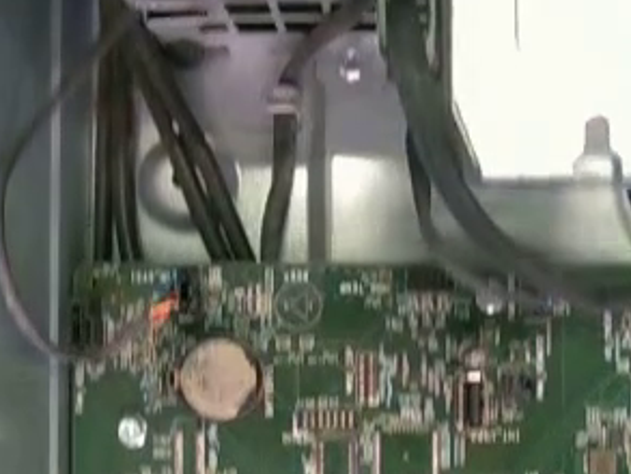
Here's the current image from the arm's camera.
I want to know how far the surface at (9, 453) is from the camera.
~7.7 inches
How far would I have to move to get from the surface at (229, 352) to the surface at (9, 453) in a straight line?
~2.2 inches
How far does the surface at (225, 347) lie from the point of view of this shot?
~8.7 inches
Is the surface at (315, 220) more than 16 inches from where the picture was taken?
no
